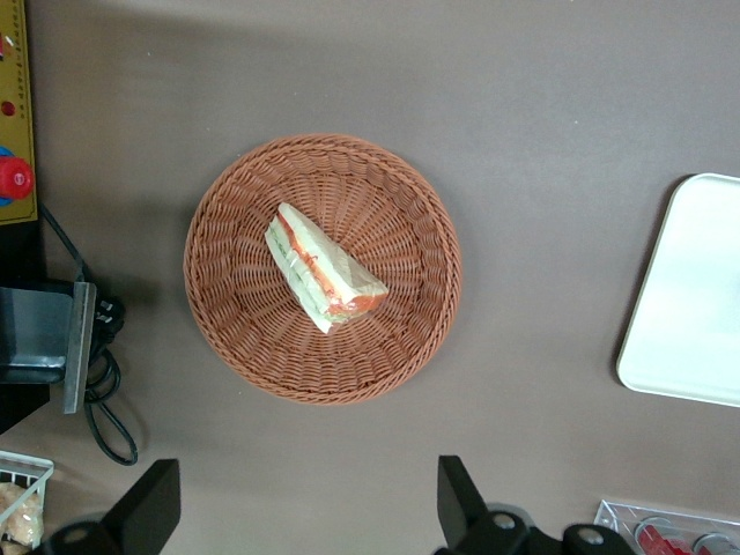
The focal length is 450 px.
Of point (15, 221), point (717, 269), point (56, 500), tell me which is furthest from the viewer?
point (56, 500)

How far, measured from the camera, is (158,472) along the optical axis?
12.7 cm

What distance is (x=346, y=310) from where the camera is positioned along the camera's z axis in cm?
40.9

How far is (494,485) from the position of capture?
598 millimetres

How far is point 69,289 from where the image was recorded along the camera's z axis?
1.595 feet

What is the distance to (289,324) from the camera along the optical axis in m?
0.532

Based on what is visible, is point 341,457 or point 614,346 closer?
point 614,346

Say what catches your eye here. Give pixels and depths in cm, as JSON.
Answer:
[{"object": "sandwich", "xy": [322, 272], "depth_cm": 42.1}, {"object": "basket", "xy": [231, 335], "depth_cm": 50.8}, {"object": "tray", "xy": [695, 301], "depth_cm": 53.2}]

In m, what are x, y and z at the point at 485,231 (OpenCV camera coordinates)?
(0.129, -0.059, 0.516)

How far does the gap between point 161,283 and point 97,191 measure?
0.124m

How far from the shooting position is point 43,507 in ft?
1.991

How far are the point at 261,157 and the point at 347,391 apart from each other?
27.0 centimetres

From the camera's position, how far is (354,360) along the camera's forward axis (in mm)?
534

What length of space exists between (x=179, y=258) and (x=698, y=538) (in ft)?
2.538

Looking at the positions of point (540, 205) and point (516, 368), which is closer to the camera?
point (540, 205)

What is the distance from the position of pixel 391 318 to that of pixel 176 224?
0.891 ft

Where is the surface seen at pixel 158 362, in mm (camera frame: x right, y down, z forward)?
(-268, 99, 558)

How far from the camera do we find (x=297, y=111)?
0.485 metres
